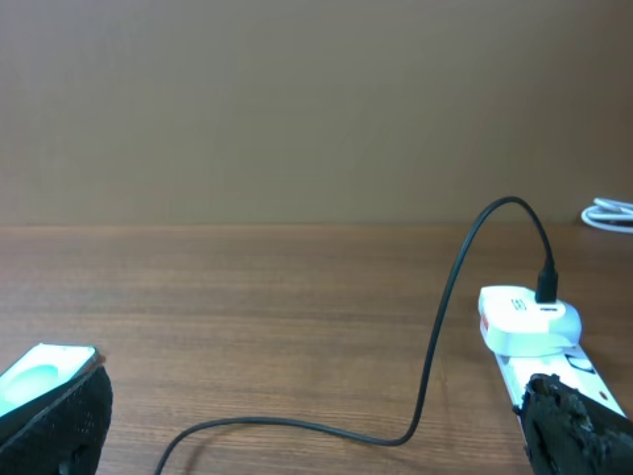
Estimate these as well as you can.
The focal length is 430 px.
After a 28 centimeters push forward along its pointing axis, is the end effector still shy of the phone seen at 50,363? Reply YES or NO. NO
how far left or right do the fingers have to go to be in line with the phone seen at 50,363 left by 237 millimeters
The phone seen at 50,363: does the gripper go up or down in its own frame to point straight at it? down
